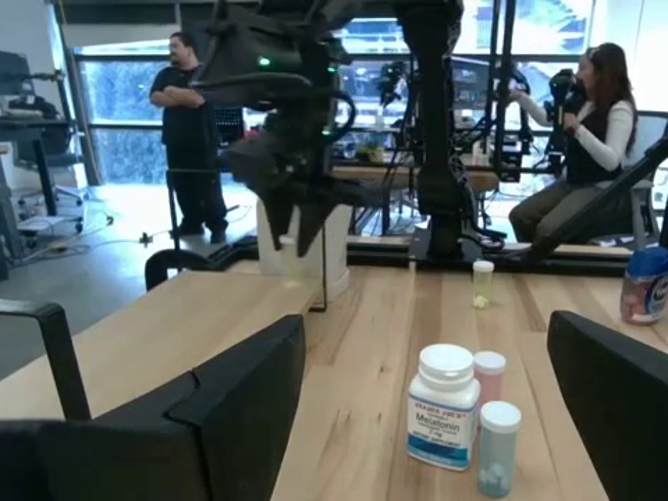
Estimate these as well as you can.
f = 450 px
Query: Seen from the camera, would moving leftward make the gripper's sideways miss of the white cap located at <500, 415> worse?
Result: yes
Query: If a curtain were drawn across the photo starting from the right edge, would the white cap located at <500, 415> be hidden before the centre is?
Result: yes
